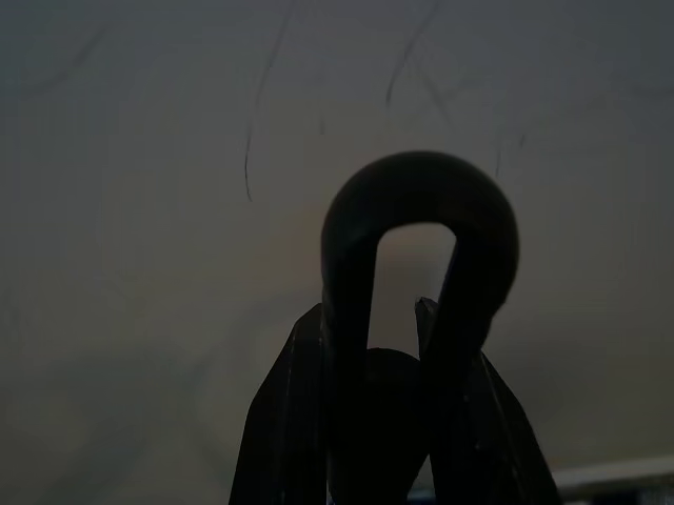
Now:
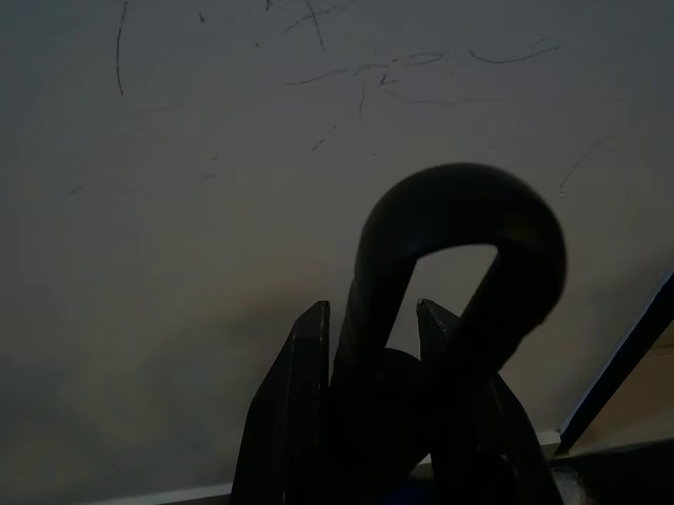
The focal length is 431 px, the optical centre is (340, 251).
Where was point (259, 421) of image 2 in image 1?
on the gripper
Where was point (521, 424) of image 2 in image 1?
on the gripper
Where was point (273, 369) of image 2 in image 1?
on the gripper
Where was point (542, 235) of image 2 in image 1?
on the gripper
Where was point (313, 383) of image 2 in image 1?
on the gripper
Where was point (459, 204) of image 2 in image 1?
on the gripper
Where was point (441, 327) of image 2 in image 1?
on the gripper
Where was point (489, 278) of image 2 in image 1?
on the gripper
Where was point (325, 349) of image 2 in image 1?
on the gripper
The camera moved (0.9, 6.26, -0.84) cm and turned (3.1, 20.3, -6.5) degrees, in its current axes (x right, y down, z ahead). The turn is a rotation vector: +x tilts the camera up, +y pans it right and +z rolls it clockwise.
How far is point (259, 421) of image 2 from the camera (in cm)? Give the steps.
Match in image 1: it moves with the camera, so can't triangulate
Depth ≈ 7.0 cm
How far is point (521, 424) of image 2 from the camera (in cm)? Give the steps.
Match in image 1: it moves with the camera, so can't triangulate
Depth ≈ 7.0 cm
